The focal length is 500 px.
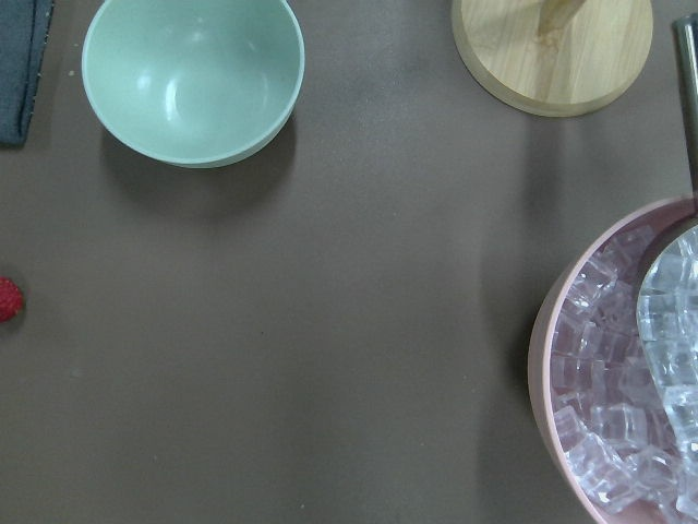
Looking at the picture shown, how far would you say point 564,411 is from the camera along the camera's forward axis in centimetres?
30.3

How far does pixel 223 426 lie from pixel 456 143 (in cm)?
25.4

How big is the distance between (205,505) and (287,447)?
64mm

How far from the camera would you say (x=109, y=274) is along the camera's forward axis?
34.4 cm

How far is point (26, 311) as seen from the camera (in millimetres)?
339

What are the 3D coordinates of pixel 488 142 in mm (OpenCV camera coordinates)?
(100, -86, 367)

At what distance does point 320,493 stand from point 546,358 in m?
0.176

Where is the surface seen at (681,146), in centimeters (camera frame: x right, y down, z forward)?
(24.4, -8.4, 37.1)

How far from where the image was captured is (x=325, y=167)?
360mm

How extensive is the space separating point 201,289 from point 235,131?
0.113m

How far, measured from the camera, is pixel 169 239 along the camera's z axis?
349mm

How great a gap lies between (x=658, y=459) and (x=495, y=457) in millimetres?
96

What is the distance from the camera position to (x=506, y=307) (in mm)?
351

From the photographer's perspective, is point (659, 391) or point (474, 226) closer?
point (659, 391)

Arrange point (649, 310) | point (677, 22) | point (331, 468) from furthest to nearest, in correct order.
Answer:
1. point (331, 468)
2. point (649, 310)
3. point (677, 22)

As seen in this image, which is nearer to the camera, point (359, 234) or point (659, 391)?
point (659, 391)

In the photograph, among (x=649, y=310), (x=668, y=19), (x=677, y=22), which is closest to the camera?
(x=677, y=22)

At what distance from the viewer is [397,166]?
0.362 meters

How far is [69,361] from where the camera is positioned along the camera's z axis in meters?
0.335

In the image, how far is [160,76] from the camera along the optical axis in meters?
0.353

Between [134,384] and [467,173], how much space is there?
0.271 m

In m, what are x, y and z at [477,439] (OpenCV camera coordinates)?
(0.085, 0.120, 0.338)
